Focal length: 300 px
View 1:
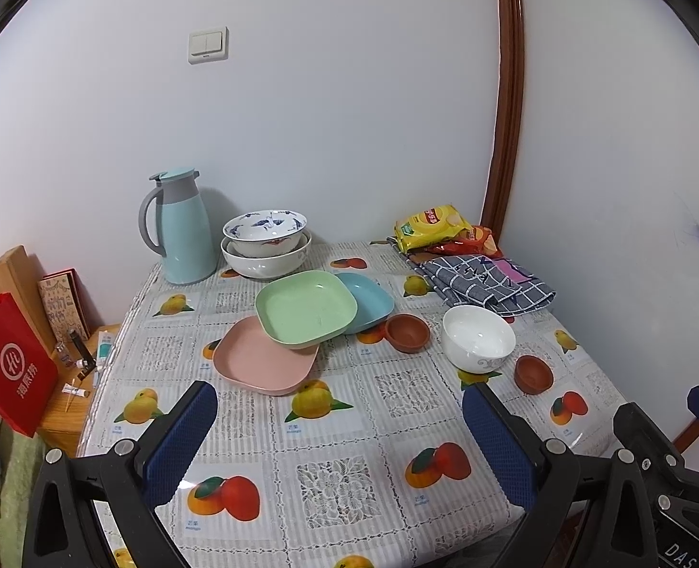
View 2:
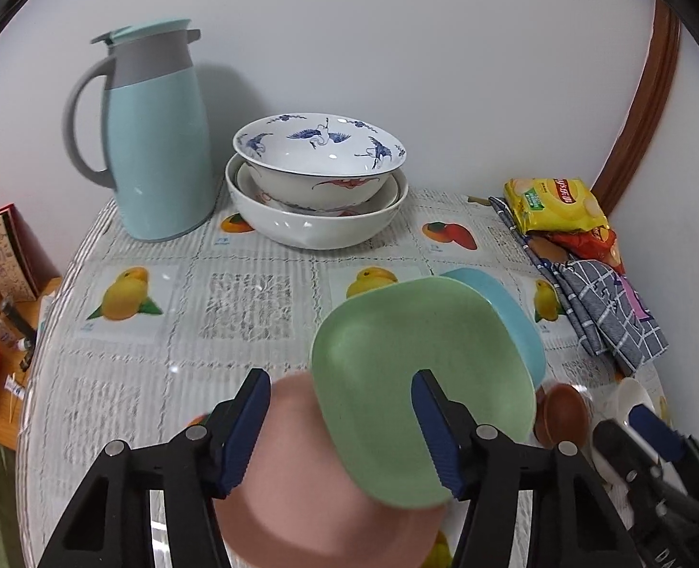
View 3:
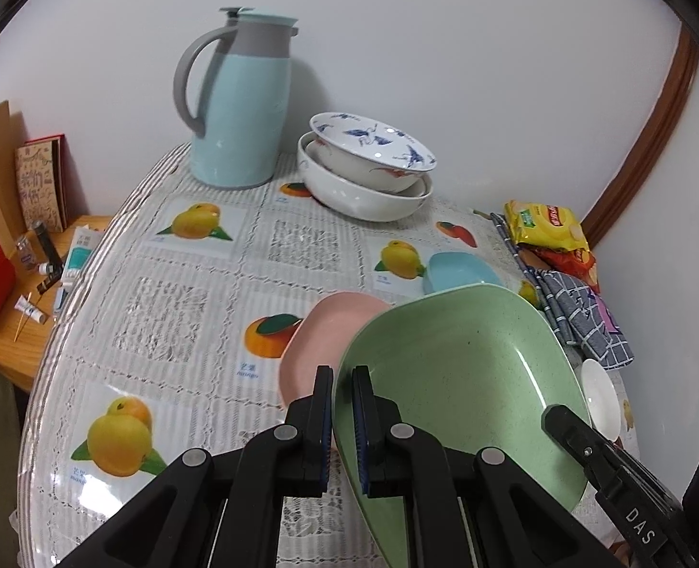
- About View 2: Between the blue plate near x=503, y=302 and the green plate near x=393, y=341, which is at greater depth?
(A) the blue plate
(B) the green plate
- A
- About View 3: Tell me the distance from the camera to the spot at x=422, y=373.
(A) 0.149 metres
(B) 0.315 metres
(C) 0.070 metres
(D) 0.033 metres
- A
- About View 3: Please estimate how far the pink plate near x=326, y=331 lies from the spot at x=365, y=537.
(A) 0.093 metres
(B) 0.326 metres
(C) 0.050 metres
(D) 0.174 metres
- D
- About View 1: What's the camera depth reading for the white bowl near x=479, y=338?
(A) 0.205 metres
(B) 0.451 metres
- B
